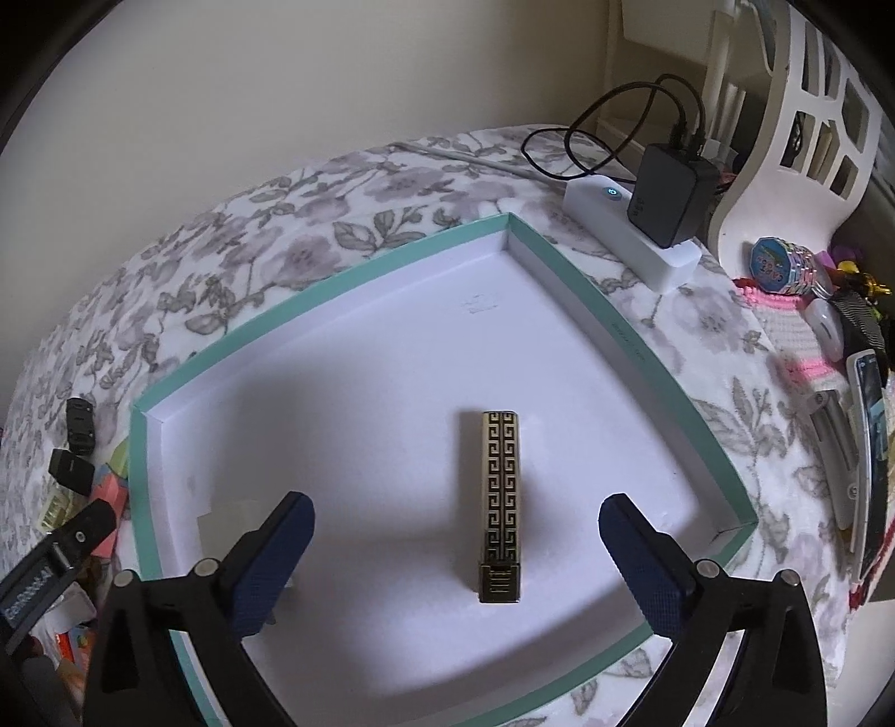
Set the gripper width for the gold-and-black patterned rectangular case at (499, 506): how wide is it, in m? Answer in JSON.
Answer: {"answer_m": 0.015}
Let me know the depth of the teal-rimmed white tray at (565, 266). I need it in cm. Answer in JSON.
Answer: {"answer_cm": 17.8}
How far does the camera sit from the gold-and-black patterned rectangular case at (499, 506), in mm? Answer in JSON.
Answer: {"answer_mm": 127}
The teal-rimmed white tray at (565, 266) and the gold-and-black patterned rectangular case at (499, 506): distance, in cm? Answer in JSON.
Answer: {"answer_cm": 13.4}
